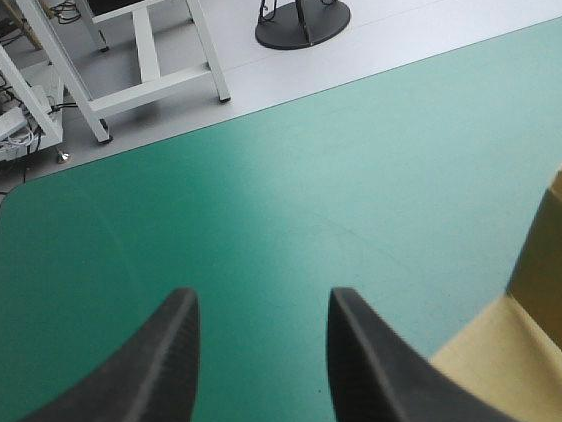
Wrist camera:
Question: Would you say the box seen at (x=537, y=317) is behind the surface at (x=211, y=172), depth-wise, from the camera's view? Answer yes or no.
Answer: No

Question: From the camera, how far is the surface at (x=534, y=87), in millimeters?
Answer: 575 millimeters

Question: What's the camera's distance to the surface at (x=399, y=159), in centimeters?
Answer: 54.0 centimeters

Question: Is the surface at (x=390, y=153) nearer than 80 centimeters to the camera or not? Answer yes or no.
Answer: Yes

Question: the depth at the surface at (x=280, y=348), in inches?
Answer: 16.3 inches

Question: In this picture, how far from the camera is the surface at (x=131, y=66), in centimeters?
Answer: 270.0 centimeters

